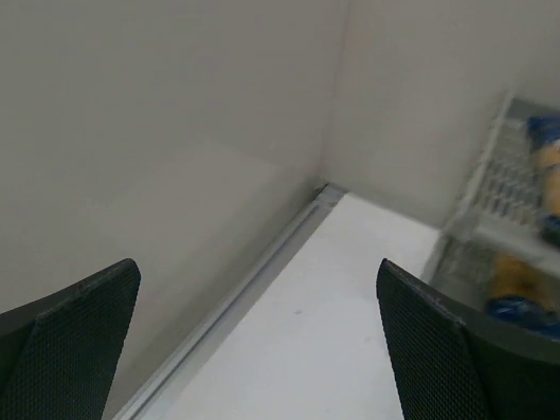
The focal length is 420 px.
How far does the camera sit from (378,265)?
643 mm

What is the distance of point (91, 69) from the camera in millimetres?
281

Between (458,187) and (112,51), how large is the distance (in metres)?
0.592

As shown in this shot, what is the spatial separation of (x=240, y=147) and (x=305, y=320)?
0.240m

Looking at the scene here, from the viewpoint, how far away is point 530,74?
56.4 centimetres

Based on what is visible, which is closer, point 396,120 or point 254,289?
point 254,289

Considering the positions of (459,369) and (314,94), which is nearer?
(459,369)

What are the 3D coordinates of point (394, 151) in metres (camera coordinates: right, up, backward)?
(0.199, 0.101, -0.730)

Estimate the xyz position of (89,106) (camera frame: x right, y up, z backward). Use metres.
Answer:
(-0.134, 0.073, -0.290)

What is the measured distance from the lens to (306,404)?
1.515 ft

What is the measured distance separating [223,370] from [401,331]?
0.411m

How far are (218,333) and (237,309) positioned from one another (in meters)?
0.045

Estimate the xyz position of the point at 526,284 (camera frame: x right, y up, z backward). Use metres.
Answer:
(0.257, -0.077, -0.433)

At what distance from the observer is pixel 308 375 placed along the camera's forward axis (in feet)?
1.608

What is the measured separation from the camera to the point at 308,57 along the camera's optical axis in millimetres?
576

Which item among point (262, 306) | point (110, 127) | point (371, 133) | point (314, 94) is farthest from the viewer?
point (371, 133)

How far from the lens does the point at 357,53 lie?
2.203 feet

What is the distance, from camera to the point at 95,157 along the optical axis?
0.314 m

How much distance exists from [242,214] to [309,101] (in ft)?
0.667

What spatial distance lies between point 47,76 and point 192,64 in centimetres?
14.1

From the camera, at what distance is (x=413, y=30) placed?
0.610 metres

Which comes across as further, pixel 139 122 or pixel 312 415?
pixel 312 415

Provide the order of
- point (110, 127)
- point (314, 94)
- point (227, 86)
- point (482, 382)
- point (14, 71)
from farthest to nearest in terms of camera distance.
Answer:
point (314, 94) > point (227, 86) > point (110, 127) > point (14, 71) > point (482, 382)
